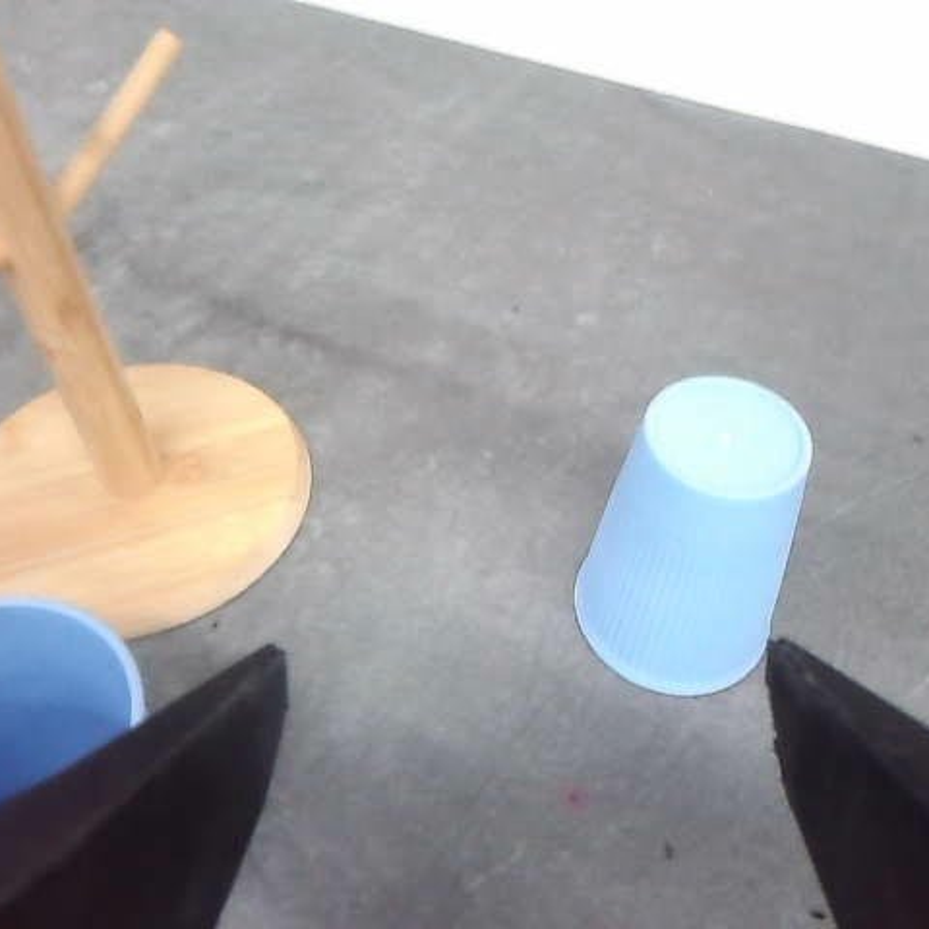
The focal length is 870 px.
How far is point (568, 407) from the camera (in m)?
0.449
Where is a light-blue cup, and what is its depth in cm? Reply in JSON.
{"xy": [686, 566], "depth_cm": 30.0}
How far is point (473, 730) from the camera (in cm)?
33.4
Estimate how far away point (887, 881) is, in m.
0.092
